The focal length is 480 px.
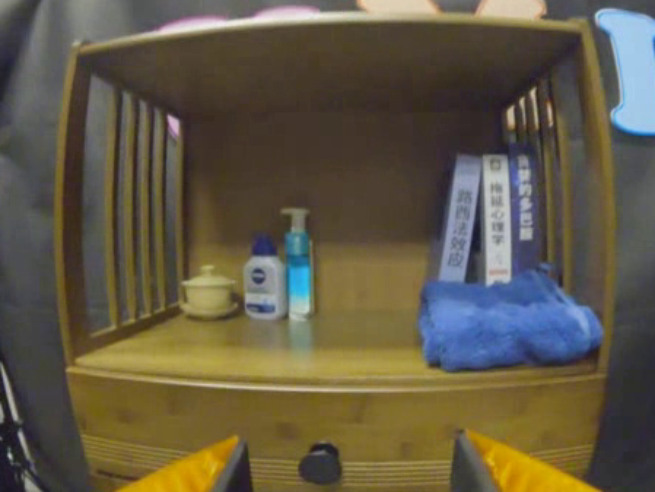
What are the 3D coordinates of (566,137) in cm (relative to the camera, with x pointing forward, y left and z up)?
(50.5, -28.2, 15.0)

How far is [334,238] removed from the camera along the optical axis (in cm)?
78.7

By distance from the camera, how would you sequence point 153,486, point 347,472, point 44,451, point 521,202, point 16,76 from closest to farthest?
point 153,486 → point 347,472 → point 521,202 → point 16,76 → point 44,451

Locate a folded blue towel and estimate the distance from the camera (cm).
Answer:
[506,323], 41.2 cm

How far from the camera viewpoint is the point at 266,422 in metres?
0.411

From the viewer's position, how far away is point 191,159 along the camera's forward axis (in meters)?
0.803

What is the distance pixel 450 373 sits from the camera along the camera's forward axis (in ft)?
1.369

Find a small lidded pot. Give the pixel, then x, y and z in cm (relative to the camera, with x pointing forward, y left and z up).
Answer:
[210, 292], at (69.4, 17.4, -7.9)

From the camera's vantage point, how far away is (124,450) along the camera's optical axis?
1.390ft

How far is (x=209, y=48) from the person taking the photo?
491mm

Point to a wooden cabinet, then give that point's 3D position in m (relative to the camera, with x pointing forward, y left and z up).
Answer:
(336, 329), at (0.630, -0.011, -0.127)

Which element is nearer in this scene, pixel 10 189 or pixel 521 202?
pixel 521 202

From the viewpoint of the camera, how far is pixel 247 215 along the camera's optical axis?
79.8cm

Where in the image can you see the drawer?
[336, 435]

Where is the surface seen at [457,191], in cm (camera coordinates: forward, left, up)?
(60.6, -16.9, 8.2)

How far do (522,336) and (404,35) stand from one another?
0.377 meters

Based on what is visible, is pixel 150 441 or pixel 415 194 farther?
pixel 415 194

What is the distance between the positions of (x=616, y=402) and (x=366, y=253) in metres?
0.606

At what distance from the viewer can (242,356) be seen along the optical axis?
1.625ft

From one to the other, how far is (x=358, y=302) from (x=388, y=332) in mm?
186

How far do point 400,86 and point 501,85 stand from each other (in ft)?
0.476
